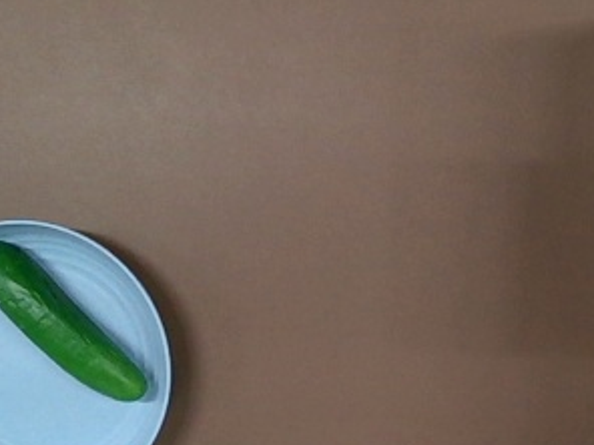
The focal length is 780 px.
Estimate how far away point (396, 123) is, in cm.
58.3
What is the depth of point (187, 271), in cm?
60.7
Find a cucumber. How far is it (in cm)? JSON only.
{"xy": [25, 291], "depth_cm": 57.3}
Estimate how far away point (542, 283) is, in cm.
59.4
